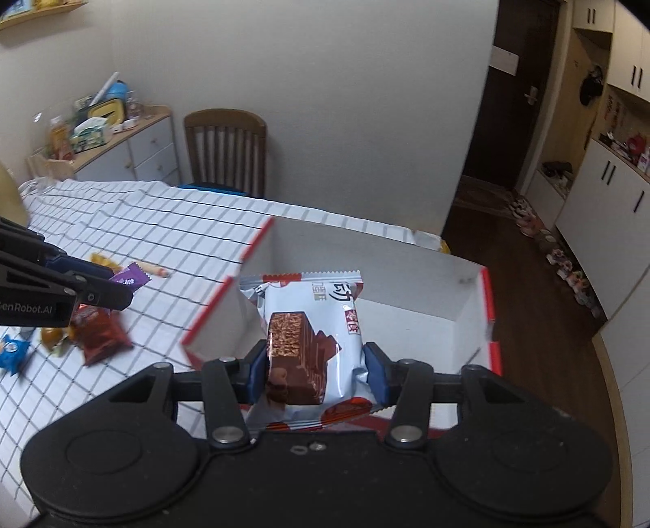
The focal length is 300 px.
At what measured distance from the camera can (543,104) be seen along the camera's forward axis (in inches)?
72.57

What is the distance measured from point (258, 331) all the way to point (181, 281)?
15.8 cm

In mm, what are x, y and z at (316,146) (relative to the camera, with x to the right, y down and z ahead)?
(-11, -538, 1164)

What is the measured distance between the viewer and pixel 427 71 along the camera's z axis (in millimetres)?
865

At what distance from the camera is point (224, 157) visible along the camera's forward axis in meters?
1.231

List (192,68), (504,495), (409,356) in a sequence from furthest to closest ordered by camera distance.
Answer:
(192,68) > (409,356) > (504,495)

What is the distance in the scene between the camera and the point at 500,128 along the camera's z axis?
85.72 inches

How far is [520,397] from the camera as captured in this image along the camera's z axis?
67mm

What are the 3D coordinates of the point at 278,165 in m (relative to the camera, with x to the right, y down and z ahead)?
(-0.179, -0.487, 1.254)

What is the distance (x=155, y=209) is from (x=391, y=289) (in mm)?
507

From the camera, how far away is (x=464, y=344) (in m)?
0.338

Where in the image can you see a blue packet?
(11, 350)

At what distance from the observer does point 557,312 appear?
4.740ft

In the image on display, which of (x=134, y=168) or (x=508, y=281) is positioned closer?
(x=134, y=168)

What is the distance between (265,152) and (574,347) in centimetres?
192.0

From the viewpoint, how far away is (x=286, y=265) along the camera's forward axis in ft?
1.397

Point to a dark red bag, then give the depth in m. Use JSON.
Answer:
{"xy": [102, 334], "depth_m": 0.308}

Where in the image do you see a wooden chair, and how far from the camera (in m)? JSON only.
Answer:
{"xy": [225, 149], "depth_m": 1.205}

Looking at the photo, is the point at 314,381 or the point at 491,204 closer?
the point at 314,381

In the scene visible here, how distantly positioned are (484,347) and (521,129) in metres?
2.912

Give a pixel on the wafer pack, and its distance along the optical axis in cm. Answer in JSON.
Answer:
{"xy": [310, 344], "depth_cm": 13.3}
